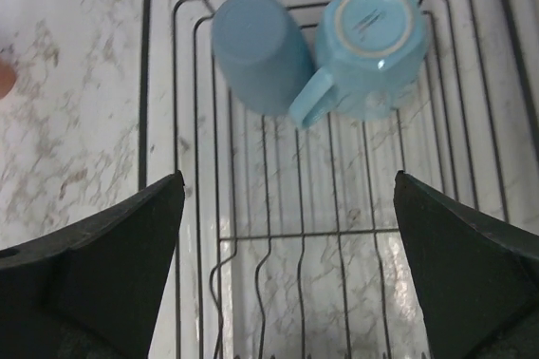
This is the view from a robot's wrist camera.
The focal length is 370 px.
Q: From the camera, how far is the blue mug at pixel (371,36)? Give it in cm.
A: Estimated at 22.4 cm.
Q: How far should the hand move laterally to line up with the blue mug at pixel (371,36)? Give it in cm.
A: I'd say 5.0 cm right.
